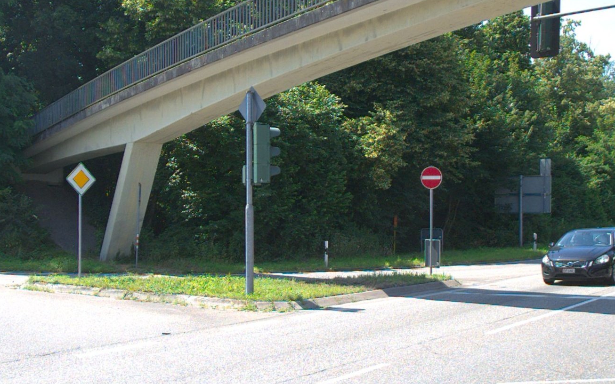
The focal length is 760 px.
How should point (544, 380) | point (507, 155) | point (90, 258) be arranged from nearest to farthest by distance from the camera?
point (544, 380) < point (90, 258) < point (507, 155)

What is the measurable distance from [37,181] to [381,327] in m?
28.4

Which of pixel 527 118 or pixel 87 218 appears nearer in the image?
pixel 87 218

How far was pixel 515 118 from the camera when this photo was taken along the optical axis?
44441 millimetres

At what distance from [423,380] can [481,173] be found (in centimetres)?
3663

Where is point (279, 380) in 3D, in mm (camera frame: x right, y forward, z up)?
(-290, 7856, -1872)

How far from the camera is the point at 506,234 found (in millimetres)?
45731

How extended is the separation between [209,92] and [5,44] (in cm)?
2047

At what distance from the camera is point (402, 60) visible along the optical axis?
36.8 m

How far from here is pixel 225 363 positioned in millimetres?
8832

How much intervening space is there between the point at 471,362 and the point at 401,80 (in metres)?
30.0

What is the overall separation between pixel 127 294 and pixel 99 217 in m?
18.4

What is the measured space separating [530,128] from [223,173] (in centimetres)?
2261

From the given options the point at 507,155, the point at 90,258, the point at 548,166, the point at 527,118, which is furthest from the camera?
the point at 548,166

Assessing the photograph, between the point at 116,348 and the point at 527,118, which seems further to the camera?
the point at 527,118

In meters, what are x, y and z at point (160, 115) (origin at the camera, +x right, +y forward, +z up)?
(-4.98, 25.65, 2.49)

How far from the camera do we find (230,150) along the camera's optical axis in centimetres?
2924

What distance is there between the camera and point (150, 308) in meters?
14.4

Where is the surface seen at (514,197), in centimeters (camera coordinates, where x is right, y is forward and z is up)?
(1223, 4581, -31)

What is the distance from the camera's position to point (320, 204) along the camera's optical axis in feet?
106

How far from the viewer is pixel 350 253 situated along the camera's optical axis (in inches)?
1277

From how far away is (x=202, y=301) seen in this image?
15208 millimetres

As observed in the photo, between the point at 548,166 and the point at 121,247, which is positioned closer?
the point at 121,247
